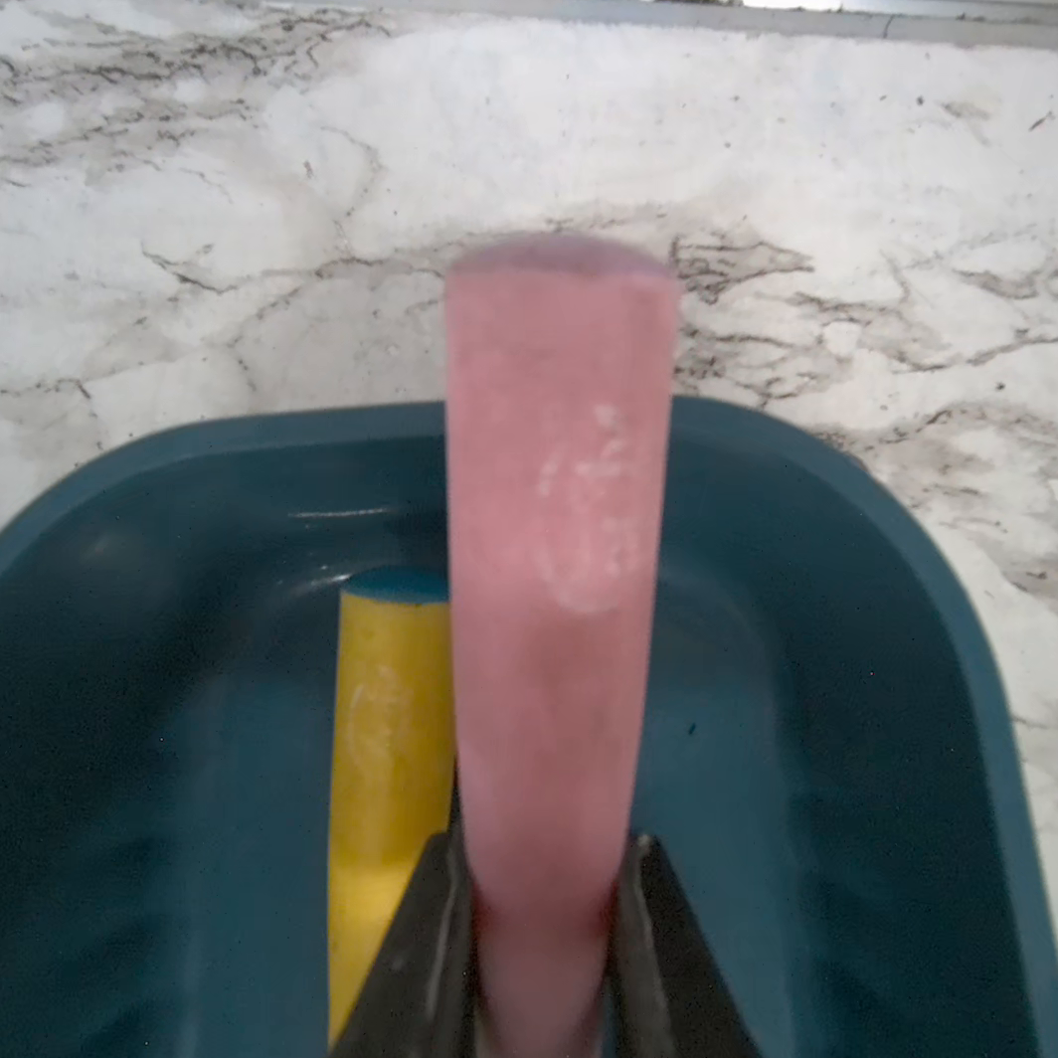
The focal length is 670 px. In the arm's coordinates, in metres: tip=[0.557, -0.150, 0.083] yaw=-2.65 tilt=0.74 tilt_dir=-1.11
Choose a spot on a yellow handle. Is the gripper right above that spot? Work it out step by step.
Yellow handle: at (387, 726)
Spot straight below the gripper: (534, 866)
Gap right in the image ≈ -0.026 m
Gap up in the image ≈ 0.016 m
Image right, in the arm's axes = (cos(yaw), sin(yaw)) = (cos(-2.65), sin(-2.65)) = (-0.882, -0.472)
Image up, in the arm's axes = (-sin(yaw), cos(yaw)) = (0.472, -0.882)
Move = gap right × image right + gap up × image up = -0.026 × (-0.882, -0.472) + 0.016 × (0.472, -0.882) = (0.030, -0.002) m
Target = tip + move = (0.557, -0.150) + (0.030, -0.002) = (0.587, -0.152) m
Distance to move = √(0.030² + (-0.002)²) = 0.030 m
Lined up (within 0.02 m)? 0.030 ≥ 0.02, so no
